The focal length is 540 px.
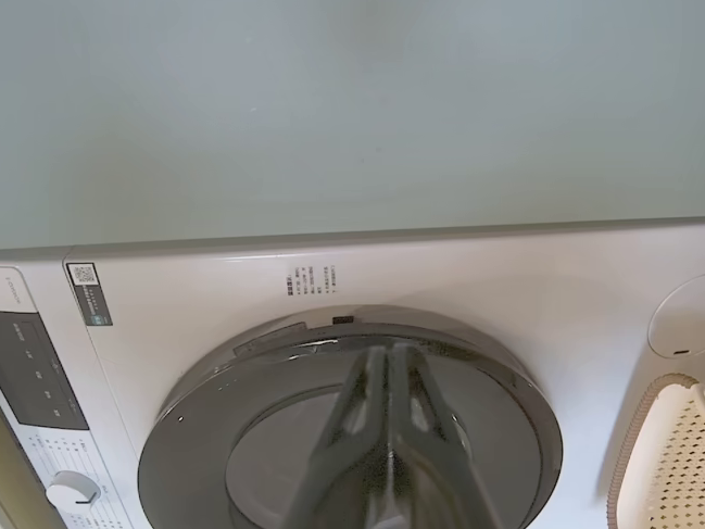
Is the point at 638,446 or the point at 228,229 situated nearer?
the point at 228,229

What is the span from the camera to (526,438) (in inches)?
21.62

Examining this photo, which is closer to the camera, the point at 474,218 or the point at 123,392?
the point at 474,218

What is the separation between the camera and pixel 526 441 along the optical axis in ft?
1.808

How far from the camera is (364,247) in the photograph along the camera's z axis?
474mm

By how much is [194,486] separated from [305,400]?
16.8cm

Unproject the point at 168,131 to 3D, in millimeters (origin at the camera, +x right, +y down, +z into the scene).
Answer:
(-139, -101, 420)

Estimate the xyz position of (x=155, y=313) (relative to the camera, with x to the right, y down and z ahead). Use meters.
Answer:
(-0.179, 0.045, 0.495)

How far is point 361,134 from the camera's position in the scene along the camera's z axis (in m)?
0.428

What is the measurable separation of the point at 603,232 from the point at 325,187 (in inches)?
10.30

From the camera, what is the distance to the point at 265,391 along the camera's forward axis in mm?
502

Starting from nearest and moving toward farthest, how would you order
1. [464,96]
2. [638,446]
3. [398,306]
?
1. [464,96]
2. [398,306]
3. [638,446]

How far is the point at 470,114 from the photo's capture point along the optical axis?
425mm

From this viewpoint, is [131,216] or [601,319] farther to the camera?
[601,319]

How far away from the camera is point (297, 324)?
49.5 centimetres

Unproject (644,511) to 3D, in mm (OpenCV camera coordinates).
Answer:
(357, 302, 603)

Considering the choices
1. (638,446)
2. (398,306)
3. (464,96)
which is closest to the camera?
(464,96)

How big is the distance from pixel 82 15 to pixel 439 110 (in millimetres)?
261

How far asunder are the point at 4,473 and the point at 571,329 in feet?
2.117

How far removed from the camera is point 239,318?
50.3cm

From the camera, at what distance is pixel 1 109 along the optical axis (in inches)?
15.92

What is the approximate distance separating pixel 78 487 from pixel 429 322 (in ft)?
1.470

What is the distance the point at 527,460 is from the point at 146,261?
17.50 inches
